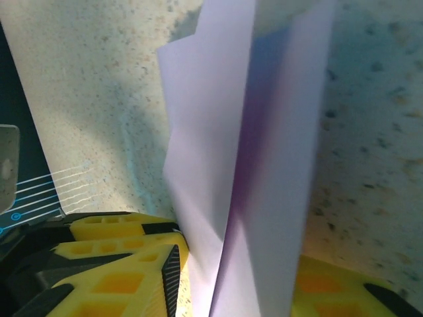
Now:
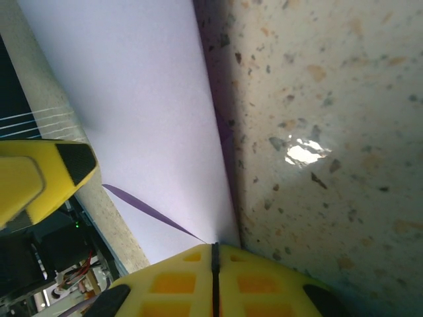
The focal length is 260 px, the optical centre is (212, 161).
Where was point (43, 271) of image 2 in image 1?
out of view
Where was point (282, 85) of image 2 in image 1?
[372, 255]
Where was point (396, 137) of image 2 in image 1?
out of view
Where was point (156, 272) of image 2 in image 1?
on the gripper
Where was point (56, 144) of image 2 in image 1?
moved
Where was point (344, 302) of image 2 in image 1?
on the gripper
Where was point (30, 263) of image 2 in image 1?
out of view
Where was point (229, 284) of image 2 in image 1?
on the gripper
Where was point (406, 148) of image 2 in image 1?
out of view
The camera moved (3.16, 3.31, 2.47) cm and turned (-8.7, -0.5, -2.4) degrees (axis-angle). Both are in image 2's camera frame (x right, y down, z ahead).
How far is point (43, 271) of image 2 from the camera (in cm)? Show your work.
Same point in image 1: out of view, so can't triangulate
Estimated depth ≈ 37.1 cm
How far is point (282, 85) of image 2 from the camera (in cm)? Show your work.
Same point in image 1: (372, 255)
Lens distortion: small
With the camera's turn undone = (372, 255) rotated by (8.7, 0.5, 2.4) degrees = (365, 219)
Parallax in y = 219 - 85 = 134 px
Pixels from centre = 219 - 161 = 58 px
Depth = (focal length × move down - pixels from centre × move ahead) / parallax = (260 × 3.31 - 58 × 2.47) / 134 = (860.6 - 143.26) / 134 = 717.34 / 134 = 5.4 cm
